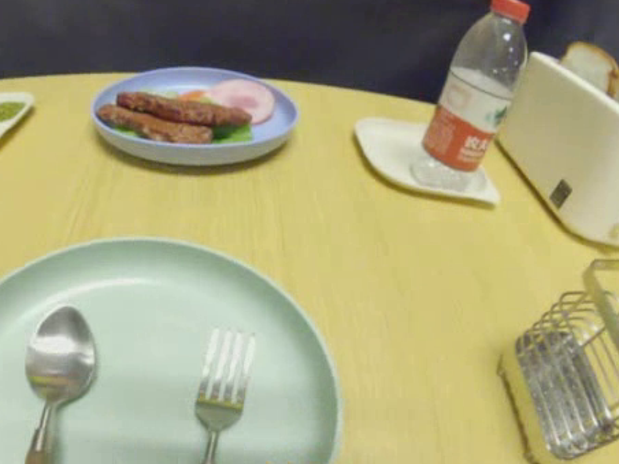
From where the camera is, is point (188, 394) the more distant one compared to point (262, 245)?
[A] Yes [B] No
B

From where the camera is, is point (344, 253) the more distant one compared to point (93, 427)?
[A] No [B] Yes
B

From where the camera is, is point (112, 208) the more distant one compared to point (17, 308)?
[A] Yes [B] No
A

